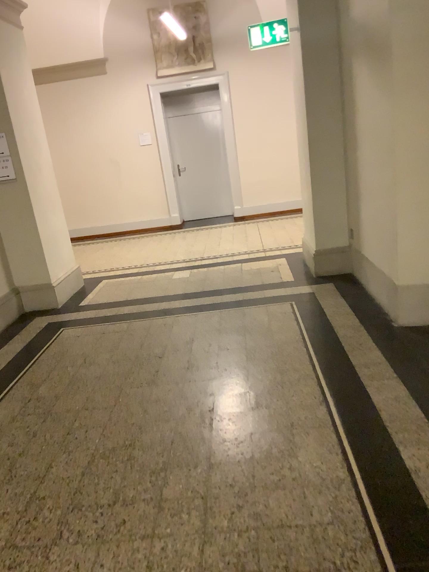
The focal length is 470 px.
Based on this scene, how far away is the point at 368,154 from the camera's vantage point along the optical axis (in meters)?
3.54

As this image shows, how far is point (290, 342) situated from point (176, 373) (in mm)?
833

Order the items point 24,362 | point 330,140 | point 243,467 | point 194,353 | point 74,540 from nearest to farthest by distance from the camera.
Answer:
point 74,540 → point 243,467 → point 194,353 → point 24,362 → point 330,140

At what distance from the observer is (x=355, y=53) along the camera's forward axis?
3479mm

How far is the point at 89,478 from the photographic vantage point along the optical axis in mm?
2193

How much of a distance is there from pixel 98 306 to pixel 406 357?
9.80ft

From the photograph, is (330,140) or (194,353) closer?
(194,353)

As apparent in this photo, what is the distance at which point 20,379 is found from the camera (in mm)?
3340

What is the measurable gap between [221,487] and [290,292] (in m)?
2.49

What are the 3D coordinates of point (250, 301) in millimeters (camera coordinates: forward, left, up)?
(4242, -330, -197)

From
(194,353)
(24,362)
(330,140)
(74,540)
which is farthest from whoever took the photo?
(330,140)

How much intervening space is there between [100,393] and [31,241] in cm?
228

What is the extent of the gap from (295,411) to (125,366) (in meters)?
1.34

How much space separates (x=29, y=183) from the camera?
463cm

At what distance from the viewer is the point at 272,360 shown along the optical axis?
3102 mm

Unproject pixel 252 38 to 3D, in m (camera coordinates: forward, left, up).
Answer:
(4.35, -0.36, 2.22)

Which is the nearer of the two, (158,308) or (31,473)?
(31,473)

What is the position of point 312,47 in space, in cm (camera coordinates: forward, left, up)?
(414, -87, 204)

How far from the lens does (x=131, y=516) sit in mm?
1931

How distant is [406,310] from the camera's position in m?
3.22

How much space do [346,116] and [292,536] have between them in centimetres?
354

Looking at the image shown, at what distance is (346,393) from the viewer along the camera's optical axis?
2.57 metres

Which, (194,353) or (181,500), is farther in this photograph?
(194,353)
